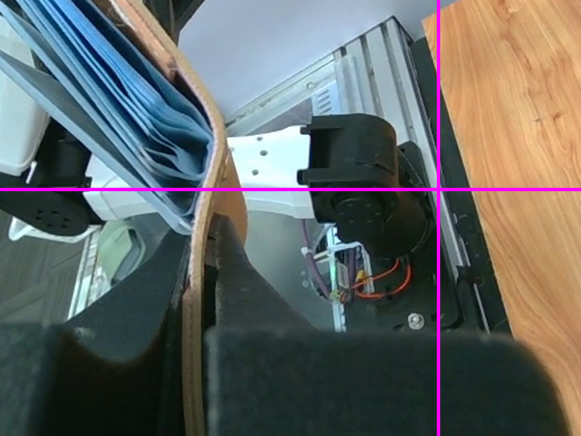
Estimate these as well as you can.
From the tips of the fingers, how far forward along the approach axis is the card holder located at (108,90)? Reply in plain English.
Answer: To be level with the card holder located at (108,90), the gripper must still advance 11 mm.
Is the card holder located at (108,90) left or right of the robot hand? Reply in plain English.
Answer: For alignment with the card holder located at (108,90), the direction of travel is left.
